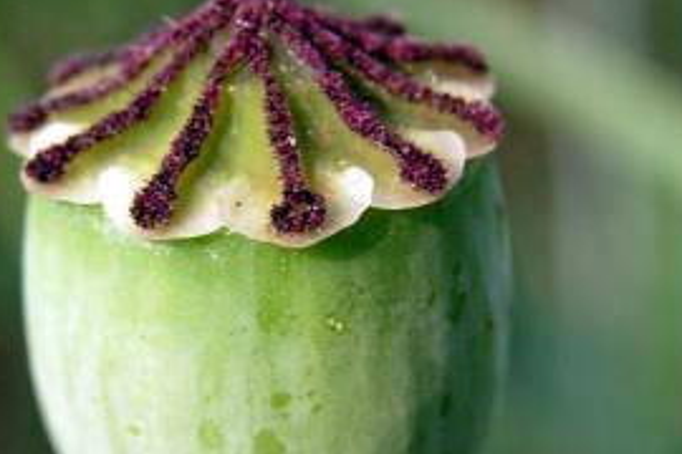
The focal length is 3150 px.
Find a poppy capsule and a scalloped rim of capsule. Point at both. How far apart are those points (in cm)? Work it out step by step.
Poppy capsule: at (269, 319), depth ≈ 7.1 cm
Scalloped rim of capsule: at (251, 197), depth ≈ 7.1 cm
Gap across the image ≈ 0.3 cm
Depth gap = 7.1 − 7.1 = 0.0 cm
Straight-line distance = √(gap across the image² + depth gap²) = √(0.3² + 0.0²) = 0.3 cm
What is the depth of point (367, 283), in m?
0.07
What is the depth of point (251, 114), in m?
0.07
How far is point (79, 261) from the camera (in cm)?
7.4
